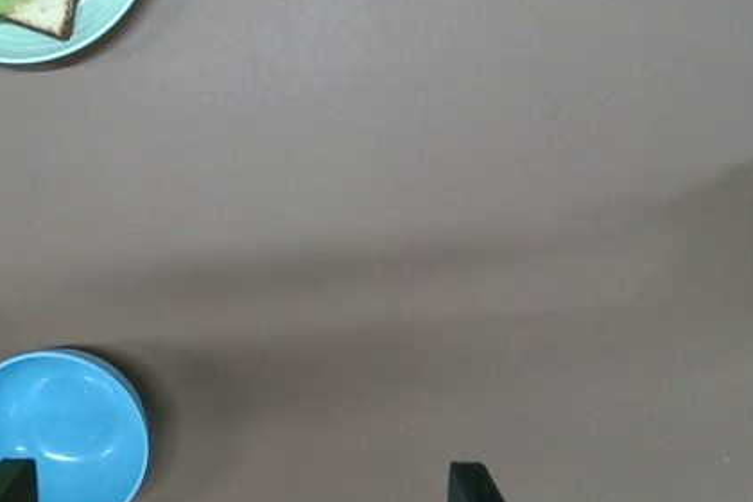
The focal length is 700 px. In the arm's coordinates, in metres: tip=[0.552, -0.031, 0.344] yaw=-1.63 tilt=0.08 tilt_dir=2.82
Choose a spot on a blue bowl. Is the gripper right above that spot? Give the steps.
Blue bowl: at (61, 431)
Going straight down, the gripper lands at: (286, 219)
Offset right in the picture ≈ -0.174 m
Offset up in the picture ≈ -0.158 m
Picture right, in the arm's axes = (cos(yaw), sin(yaw)) = (cos(-1.63), sin(-1.63)) = (-0.059, -0.998)
Picture up, in the arm's axes = (-sin(yaw), cos(yaw)) = (0.998, -0.059)
Move = offset right × picture right + offset up × picture up = -0.174 × (-0.059, -0.998) + (-0.158) × (0.998, -0.059) = (-0.147, 0.183) m
Goal = tip + move = (0.552, -0.031) + (-0.147, 0.183) = (0.405, 0.152) m
Distance to move = √((-0.147)² + 0.183²) = 0.235 m
Lined up (within 0.02 m)? 0.235 ≥ 0.02, so no
